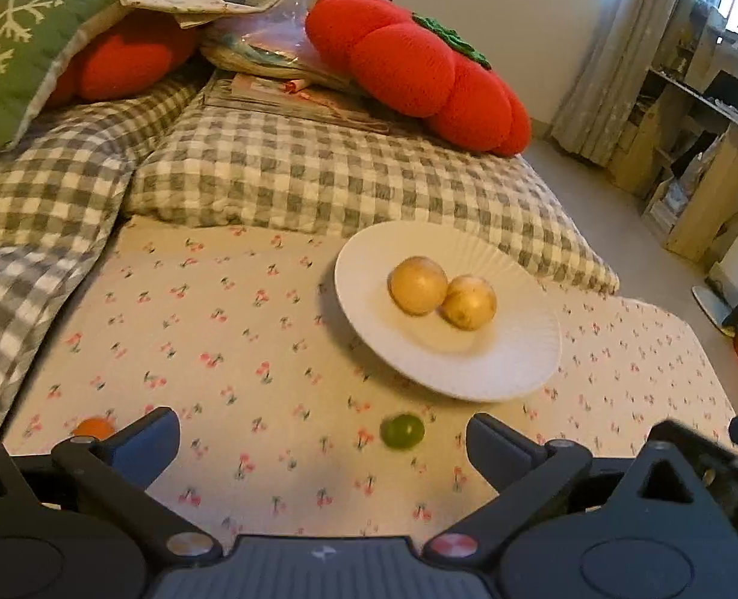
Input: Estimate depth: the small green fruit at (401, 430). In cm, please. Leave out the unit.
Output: 30.4
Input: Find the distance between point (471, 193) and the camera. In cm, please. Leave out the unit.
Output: 50.4
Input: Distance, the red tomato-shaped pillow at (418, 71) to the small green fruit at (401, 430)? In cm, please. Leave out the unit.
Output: 41.2
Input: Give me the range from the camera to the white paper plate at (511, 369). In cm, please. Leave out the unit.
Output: 36.3
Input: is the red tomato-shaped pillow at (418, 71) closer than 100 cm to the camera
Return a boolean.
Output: true
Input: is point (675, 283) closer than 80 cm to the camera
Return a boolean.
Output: false
